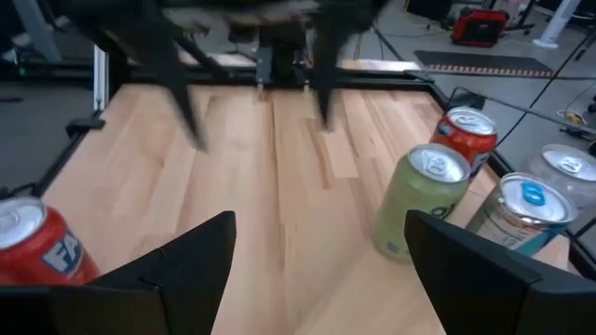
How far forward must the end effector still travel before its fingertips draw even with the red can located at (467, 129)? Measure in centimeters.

22.2

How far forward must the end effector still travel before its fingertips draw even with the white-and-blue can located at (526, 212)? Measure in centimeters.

10.2

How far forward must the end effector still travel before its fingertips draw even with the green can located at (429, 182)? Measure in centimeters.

14.7

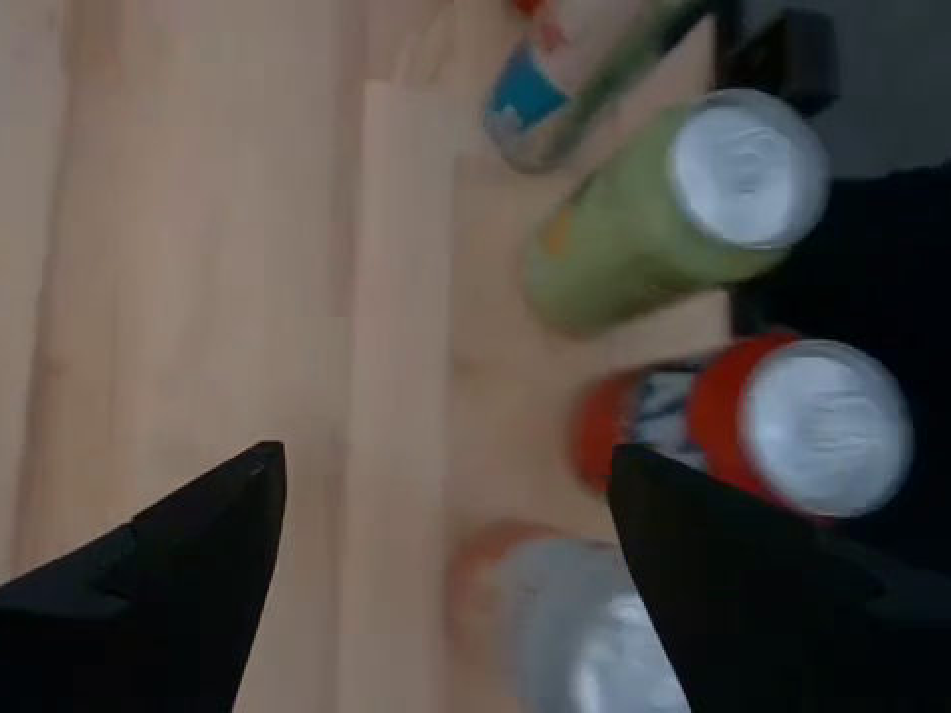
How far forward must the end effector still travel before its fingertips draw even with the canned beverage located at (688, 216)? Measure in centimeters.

11.0

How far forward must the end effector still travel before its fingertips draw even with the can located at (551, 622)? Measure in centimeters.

4.8

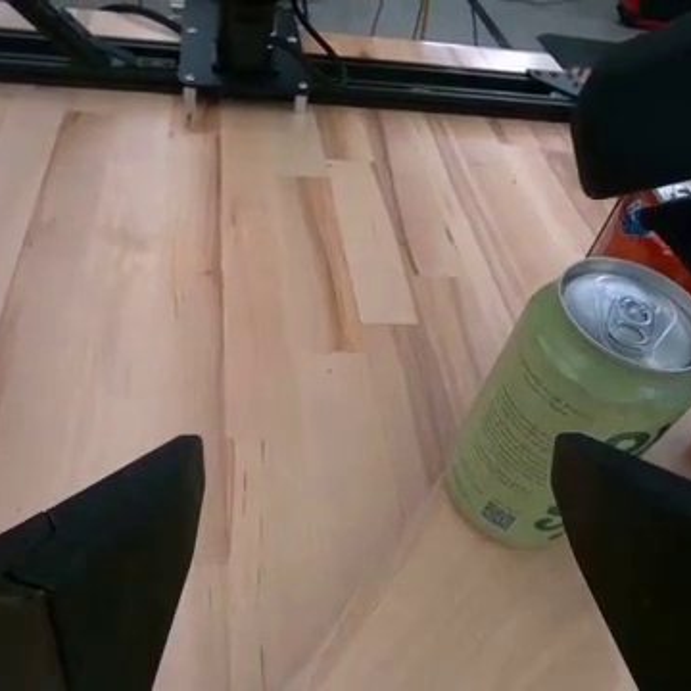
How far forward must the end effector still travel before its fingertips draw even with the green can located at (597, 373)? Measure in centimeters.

8.9

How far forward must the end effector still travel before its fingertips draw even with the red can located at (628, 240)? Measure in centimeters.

18.4

